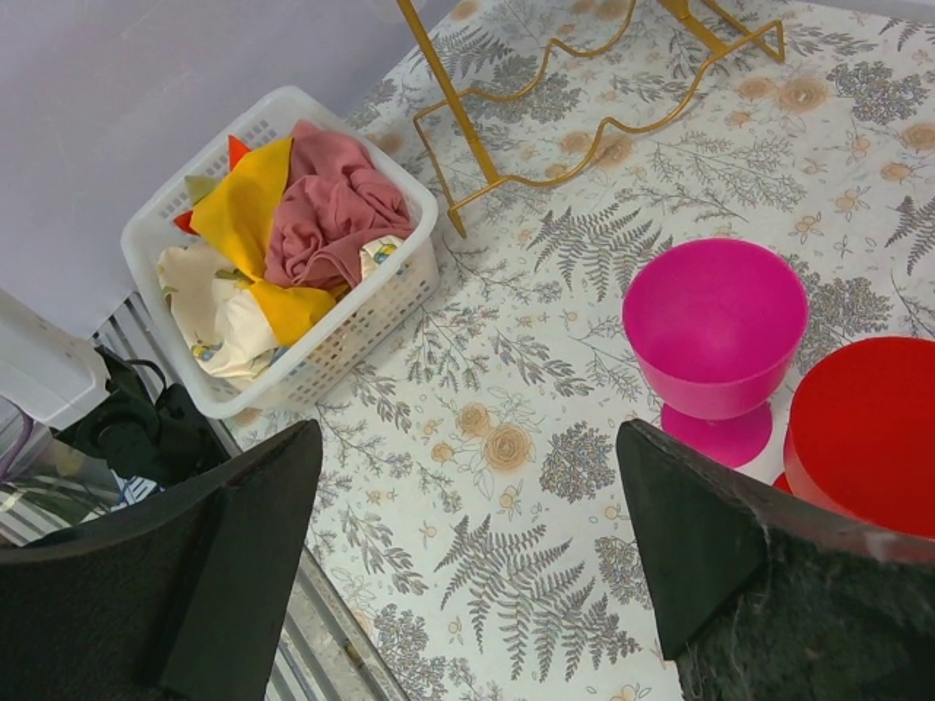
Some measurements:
Input: On a round trip from its current spot to the pink cup and back, does the gripper's return leg head left in the camera view?
Output: yes
Input: If the photo were mistakenly rotated 180 degrees and then flipped top-to-bottom, which side of centre would the pink cup be on, left or right?
Output: left
